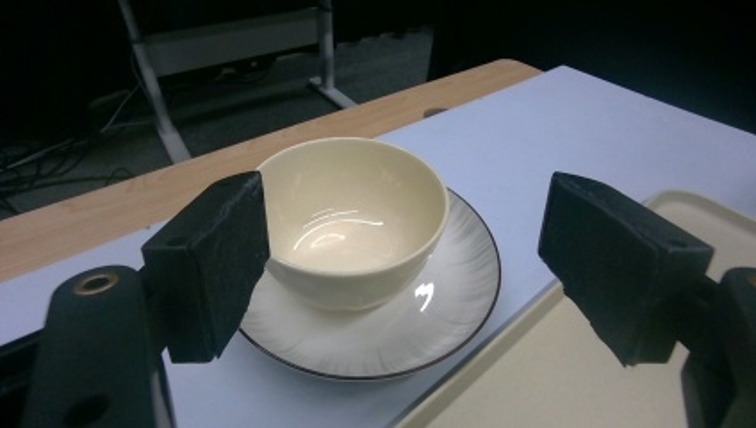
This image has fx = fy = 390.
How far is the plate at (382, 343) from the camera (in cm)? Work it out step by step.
Real size ≈ 15.2 cm
Edges: (269, 354), (496, 253)
Size in the image = √((496 - 269)² + (354 - 253)²) = 248 px
Depth = focal length × real size / size in the image = 390 × 15.2 / 248 = 23.9 cm
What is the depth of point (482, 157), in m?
0.390
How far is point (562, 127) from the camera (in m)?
0.445
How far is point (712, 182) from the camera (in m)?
0.376
